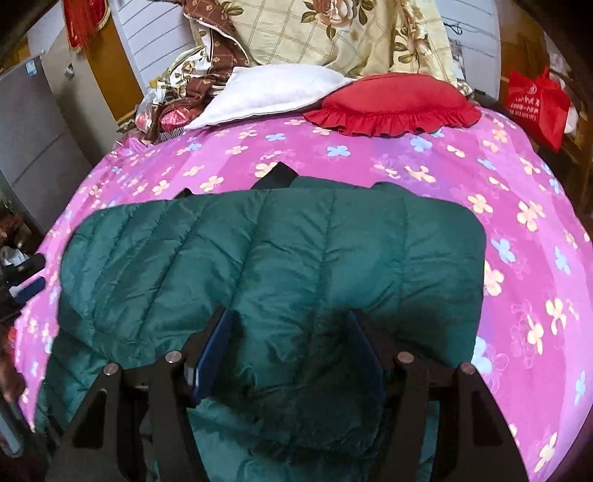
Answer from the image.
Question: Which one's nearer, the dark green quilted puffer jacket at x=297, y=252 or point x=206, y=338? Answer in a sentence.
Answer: Comparing the dark green quilted puffer jacket at x=297, y=252 and point x=206, y=338, the smaller distance from the camera belongs to point x=206, y=338.

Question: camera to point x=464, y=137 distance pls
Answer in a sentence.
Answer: The distance between the camera and point x=464, y=137 comes out to 28.8 cm.

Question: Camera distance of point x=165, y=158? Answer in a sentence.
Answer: The distance from the camera to point x=165, y=158 is 47.5 cm.

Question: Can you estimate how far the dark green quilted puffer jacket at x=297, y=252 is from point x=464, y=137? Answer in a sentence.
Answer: The distance separating point x=464, y=137 and the dark green quilted puffer jacket at x=297, y=252 is roughly 42.4 cm.

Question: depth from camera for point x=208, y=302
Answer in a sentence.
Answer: The photo places point x=208, y=302 at a depth of 13.6 cm.

